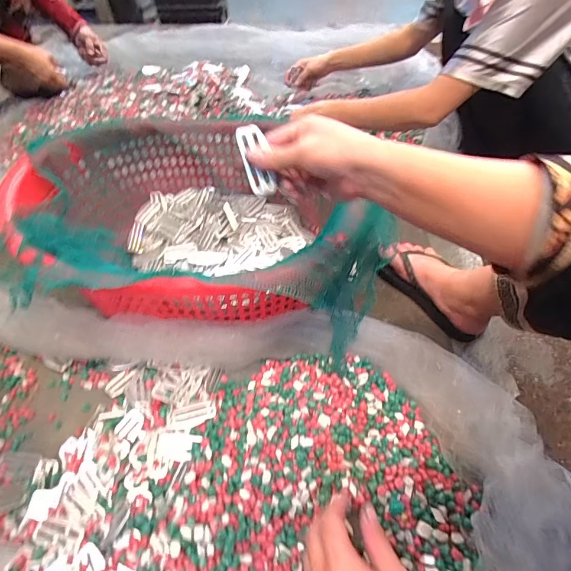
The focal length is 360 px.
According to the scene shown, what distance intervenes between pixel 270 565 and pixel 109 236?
45.5cm

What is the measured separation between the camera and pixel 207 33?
1.271 m

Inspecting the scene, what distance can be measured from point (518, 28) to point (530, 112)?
19.6cm

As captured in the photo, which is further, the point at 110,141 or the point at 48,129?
the point at 48,129

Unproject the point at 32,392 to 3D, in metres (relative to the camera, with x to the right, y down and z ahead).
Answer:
(-0.385, 0.163, 0.552)

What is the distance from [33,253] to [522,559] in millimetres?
619

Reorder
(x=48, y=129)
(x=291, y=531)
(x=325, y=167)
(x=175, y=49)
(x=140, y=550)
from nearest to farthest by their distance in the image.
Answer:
(x=325, y=167)
(x=140, y=550)
(x=291, y=531)
(x=48, y=129)
(x=175, y=49)

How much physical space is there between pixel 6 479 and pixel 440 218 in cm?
60.5

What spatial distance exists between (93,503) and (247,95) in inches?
41.73

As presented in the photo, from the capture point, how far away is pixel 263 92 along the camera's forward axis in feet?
3.780

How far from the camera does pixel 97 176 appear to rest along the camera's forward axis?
2.163 ft

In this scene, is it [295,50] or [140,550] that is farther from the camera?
[295,50]

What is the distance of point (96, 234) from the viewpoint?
0.488 meters

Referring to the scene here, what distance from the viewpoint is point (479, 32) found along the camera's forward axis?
624 mm

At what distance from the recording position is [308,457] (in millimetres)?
473

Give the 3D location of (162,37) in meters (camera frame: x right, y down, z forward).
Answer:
(-0.409, -0.822, 1.202)

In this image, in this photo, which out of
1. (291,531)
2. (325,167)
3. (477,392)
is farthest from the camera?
(477,392)

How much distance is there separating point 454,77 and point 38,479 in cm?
90.9

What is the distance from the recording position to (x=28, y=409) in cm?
53.5

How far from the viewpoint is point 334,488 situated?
0.455 meters

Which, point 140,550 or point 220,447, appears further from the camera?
point 220,447

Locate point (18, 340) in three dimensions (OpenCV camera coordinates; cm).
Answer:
(-37.4, 7.7, 50.8)

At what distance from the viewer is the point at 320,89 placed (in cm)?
116.1
